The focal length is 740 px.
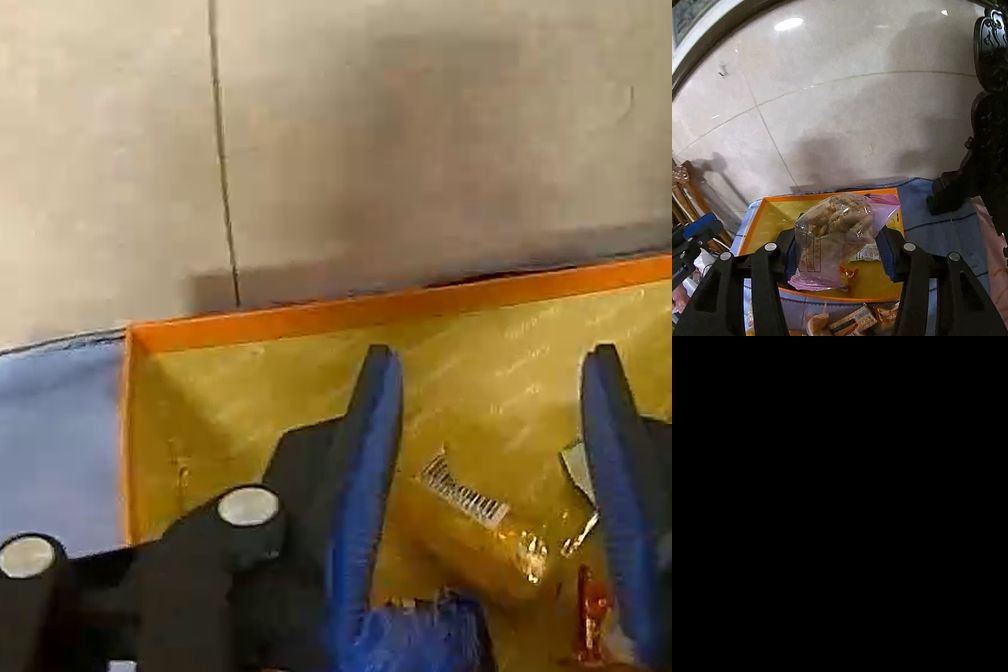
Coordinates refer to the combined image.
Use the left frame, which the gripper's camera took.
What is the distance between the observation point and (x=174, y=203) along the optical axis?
38.7 centimetres

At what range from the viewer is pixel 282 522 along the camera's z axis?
8.3 centimetres

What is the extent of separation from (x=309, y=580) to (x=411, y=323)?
0.282 m

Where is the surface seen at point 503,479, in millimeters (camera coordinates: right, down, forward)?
(89, 81, 397)

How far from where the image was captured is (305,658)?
7.5 centimetres

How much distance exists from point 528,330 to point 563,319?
0.79 inches

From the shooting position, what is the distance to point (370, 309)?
34.4 centimetres

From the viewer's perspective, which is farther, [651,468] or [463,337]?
[463,337]

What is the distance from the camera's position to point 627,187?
436 mm

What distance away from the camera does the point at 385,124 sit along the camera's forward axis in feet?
1.226

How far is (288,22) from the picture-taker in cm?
32.4

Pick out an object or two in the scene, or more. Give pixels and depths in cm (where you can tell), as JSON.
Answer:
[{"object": "blue packet", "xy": [405, 671]}, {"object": "orange-red wrapper", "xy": [593, 610], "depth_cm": 32.3}, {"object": "orange box", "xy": [440, 303], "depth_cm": 35.1}, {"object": "yellow packet", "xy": [483, 533], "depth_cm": 32.5}, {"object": "blue cloth", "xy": [7, 454], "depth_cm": 40.5}]

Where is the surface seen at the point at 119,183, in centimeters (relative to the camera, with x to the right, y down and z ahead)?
(-11.5, -7.4, 37.3)

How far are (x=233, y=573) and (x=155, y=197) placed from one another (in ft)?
1.088

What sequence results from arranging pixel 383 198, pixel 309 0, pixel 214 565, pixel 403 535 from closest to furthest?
pixel 214 565 < pixel 309 0 < pixel 403 535 < pixel 383 198

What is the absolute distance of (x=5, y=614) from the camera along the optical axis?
68 millimetres

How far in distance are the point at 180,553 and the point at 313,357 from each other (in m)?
0.279
